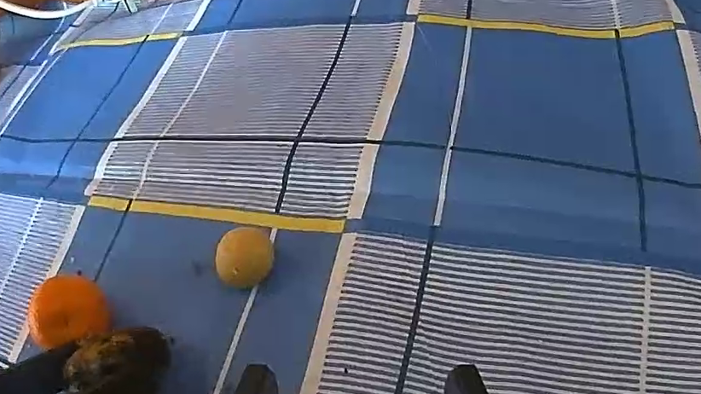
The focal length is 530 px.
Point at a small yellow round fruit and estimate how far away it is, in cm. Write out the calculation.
Pixel: (245, 256)
Endpoints: (244, 227), (244, 288)
Span in the image = 288 − 227 = 61 px
Physical span ≈ 2.7 cm
Depth = focal length × physical span / span in the image = 530 × 2.7 / 61 = 23.5 cm
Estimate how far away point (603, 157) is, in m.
0.23
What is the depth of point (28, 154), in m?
0.33
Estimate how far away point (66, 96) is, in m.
0.36
